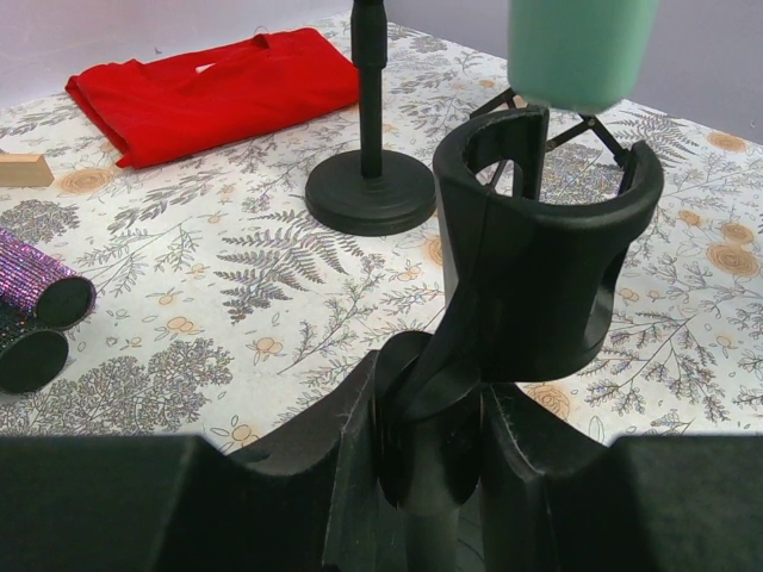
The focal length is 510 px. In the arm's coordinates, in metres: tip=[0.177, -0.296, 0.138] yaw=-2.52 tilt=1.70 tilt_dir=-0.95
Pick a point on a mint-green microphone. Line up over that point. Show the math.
Mint-green microphone: pixel (576, 38)
Where the gripper would land: (432, 355)
Offset right in the picture ≈ 0.014 m
Offset up in the picture ≈ -0.021 m (measured parallel to the ground, though from here the point appears above the landing spot)
Picture right, in the arm's axes = (cos(yaw), sin(yaw)) = (cos(-2.52), sin(-2.52)) = (-0.813, -0.582)
Picture up, in the arm's axes = (-sin(yaw), cos(yaw)) = (0.582, -0.813)
Move = offset right * picture right + offset up * picture up = 0.014 * (-0.813, -0.582) + (-0.021) * (0.582, -0.813) = (-0.024, 0.009) m
Goal = tip + move = (0.177, -0.296) + (-0.024, 0.009) = (0.153, -0.287) m
Length of the move = sqrt((-0.024)^2 + 0.009^2) = 0.026 m
Lined up before moving (within 0.02 m)? 0.026 >= 0.02, so no
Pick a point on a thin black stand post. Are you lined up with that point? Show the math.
Thin black stand post: pixel (368, 193)
Where the gripper would land: (432, 355)
Offset right in the picture ≈ -0.046 m
Offset up in the picture ≈ 0.253 m
Picture right, in the arm's axes = (cos(yaw), sin(yaw)) = (cos(-2.52), sin(-2.52)) = (-0.813, -0.582)
Picture up, in the arm's axes = (-sin(yaw), cos(yaw)) = (0.582, -0.813)
Move = offset right * picture right + offset up * picture up = -0.046 * (-0.813, -0.582) + 0.253 * (0.582, -0.813) = (0.185, -0.179) m
Goal = tip + move = (0.177, -0.296) + (0.185, -0.179) = (0.362, -0.475) m
Length of the move = sqrt(0.185^2 + (-0.179)^2) = 0.257 m
Lined up (within 0.02 m)? 0.257 >= 0.02, so no
